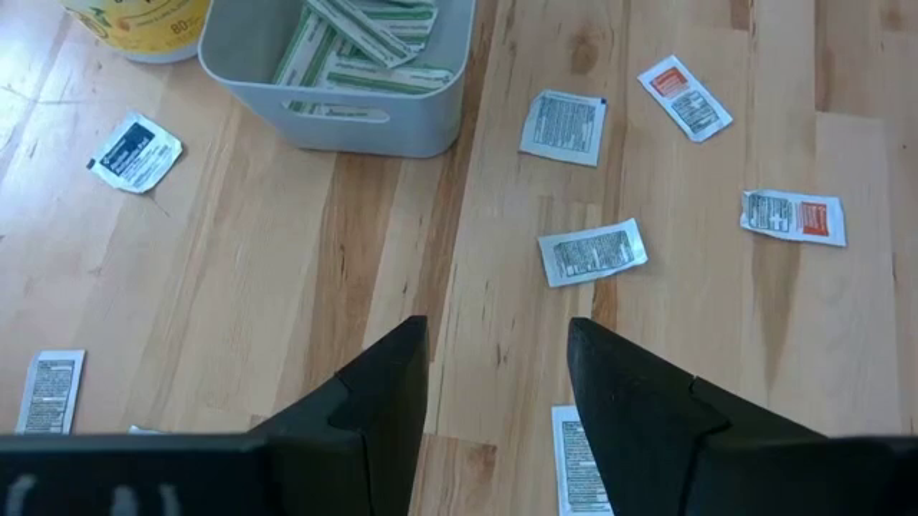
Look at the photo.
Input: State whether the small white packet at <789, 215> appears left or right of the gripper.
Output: Right.
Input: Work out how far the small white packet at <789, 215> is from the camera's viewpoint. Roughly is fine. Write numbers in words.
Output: Two hundred eighty-seven millimetres.
